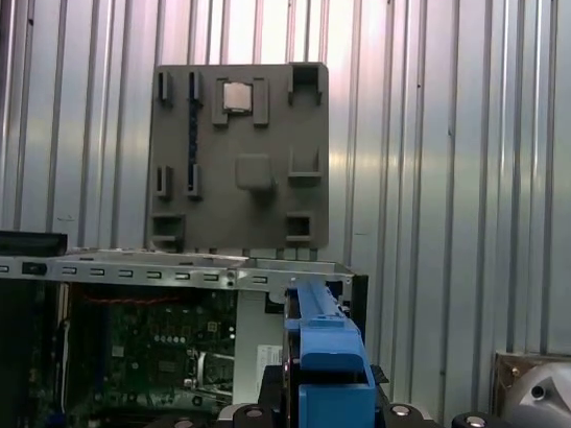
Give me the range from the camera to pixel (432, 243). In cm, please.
49.0 cm or so.
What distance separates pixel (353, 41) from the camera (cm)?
Maybe 50.8 cm.
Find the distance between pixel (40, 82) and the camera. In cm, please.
Roughly 51.3 cm.
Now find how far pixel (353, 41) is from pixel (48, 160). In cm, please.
Estimated: 39.9 cm.
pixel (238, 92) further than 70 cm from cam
No
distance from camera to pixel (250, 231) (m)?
About 0.490 m from the camera.
